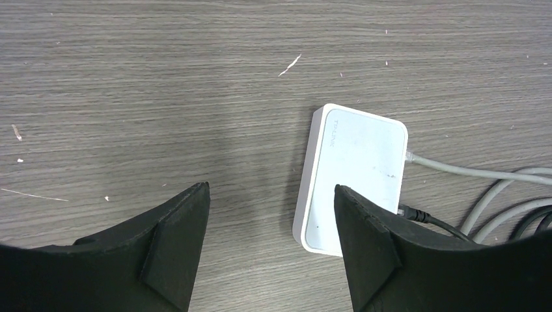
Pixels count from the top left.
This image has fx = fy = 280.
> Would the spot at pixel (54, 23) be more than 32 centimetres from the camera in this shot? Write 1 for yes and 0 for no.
0
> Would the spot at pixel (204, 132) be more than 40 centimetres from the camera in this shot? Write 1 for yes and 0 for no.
0
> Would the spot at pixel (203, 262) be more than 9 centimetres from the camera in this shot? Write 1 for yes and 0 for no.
1
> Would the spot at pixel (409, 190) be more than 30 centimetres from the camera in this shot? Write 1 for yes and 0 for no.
0
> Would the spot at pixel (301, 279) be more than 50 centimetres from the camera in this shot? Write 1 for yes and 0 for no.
0
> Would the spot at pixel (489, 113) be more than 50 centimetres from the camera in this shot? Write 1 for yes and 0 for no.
0
